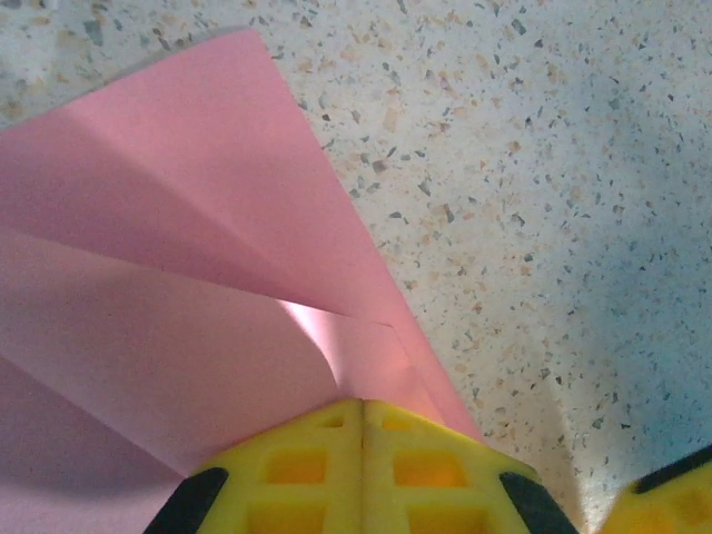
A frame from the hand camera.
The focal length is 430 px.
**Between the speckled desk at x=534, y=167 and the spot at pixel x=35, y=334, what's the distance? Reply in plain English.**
I get 0.118 m.

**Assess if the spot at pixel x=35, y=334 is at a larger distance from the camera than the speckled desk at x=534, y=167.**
Nope

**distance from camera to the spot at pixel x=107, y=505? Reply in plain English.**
0.075 m or so.

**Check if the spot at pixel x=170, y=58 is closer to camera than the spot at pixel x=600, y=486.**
Yep

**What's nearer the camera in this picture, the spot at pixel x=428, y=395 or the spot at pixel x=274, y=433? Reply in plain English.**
The spot at pixel x=274, y=433 is nearer the lens.

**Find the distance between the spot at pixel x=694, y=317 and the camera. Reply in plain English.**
Roughly 0.143 m.

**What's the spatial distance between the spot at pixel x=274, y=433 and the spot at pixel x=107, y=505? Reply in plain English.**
My estimate is 0.032 m.

